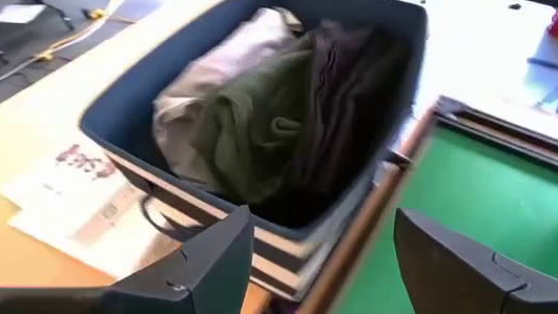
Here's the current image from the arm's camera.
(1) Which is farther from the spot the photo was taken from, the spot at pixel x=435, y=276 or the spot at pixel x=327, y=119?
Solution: spot at pixel x=327, y=119
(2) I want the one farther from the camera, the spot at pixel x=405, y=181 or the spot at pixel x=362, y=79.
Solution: spot at pixel x=405, y=181
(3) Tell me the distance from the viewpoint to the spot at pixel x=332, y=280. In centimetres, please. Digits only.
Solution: 50.2
